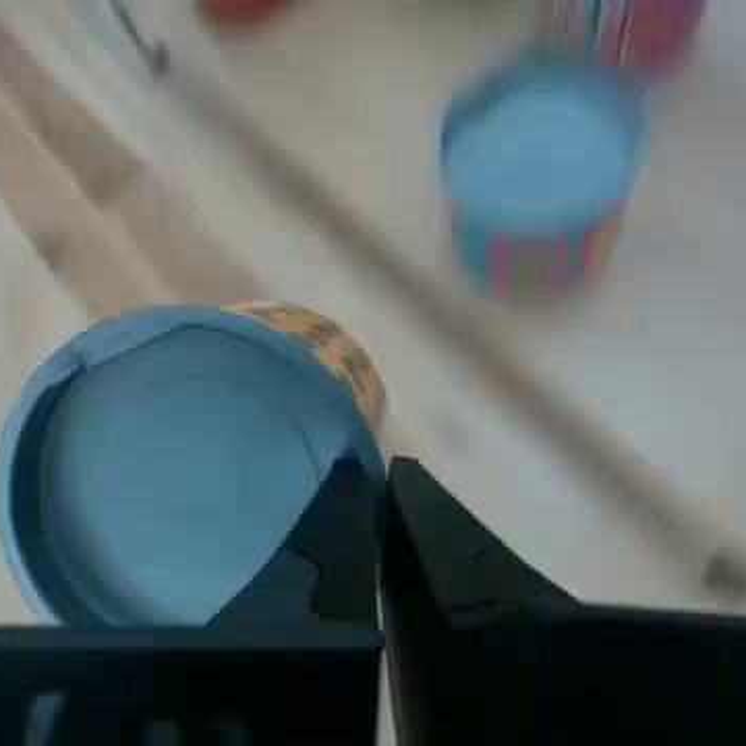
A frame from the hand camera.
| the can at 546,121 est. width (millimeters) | 60 |
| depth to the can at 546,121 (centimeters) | 23 |
